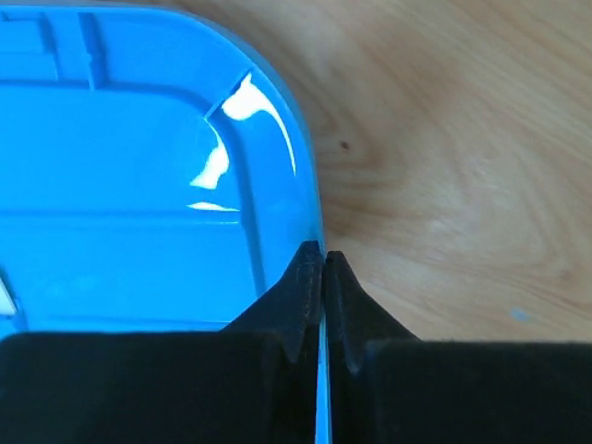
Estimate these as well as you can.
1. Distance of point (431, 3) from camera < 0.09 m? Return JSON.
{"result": false}
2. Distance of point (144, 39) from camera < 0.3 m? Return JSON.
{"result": true}
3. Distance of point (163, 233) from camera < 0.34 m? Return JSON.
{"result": true}
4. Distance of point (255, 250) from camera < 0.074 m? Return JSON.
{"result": false}
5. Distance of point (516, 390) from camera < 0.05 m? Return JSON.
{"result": true}
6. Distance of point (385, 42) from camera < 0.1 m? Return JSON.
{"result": false}
